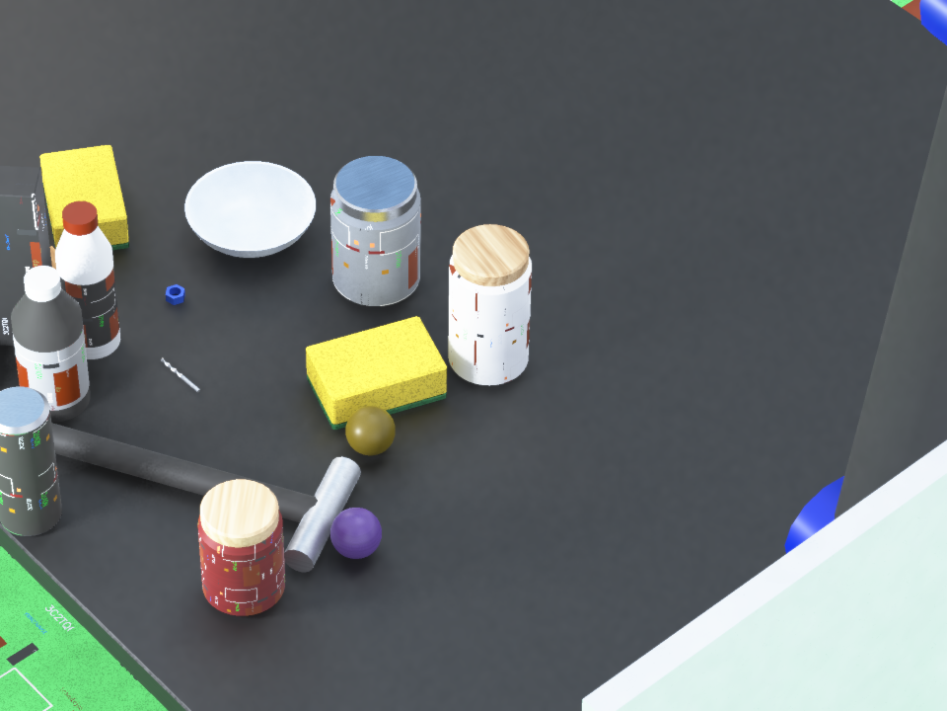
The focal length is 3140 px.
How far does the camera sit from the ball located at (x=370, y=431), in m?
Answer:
2.67 metres
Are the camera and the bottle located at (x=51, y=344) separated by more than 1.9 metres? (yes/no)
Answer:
Yes
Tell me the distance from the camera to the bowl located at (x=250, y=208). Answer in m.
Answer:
2.91 metres
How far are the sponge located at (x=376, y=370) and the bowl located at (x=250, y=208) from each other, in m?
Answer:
0.27 metres
